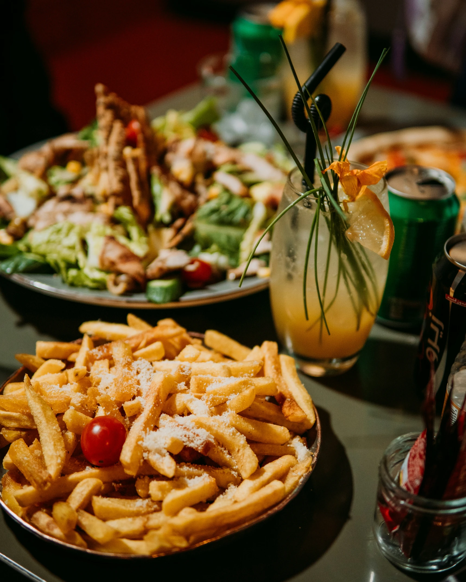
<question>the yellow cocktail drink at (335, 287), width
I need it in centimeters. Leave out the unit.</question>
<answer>8.7</answer>
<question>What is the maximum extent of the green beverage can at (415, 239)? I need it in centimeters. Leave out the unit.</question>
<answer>13.1</answer>
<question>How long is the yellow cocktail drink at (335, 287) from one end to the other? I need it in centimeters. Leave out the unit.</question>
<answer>15.3</answer>
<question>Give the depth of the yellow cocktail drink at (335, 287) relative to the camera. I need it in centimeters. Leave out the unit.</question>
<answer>61.7</answer>
